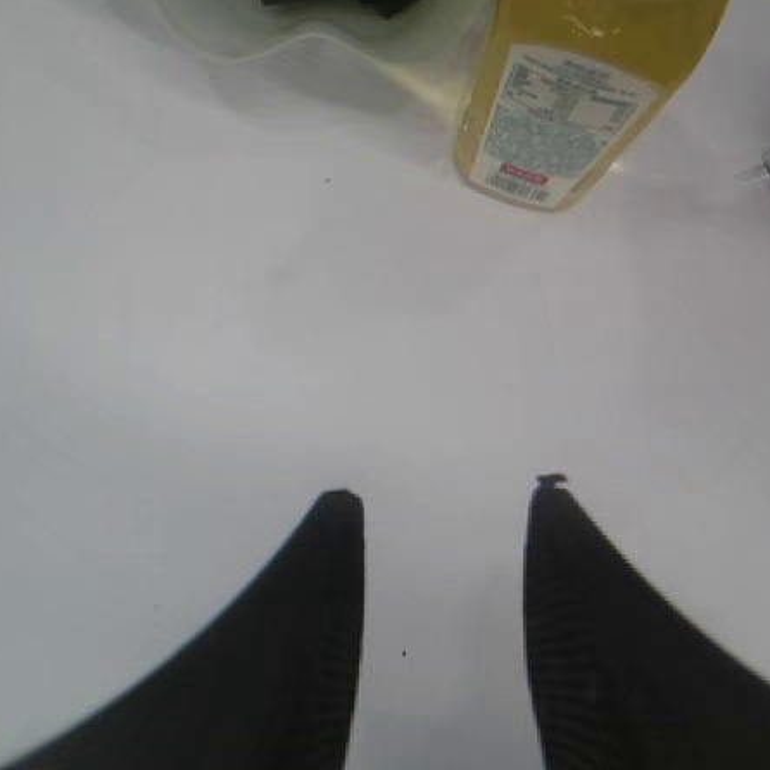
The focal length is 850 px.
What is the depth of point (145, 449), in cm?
32.0
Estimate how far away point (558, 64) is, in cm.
23.3
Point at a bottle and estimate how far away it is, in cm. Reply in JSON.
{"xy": [605, 26], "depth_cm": 21.9}
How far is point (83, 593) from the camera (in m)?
0.311
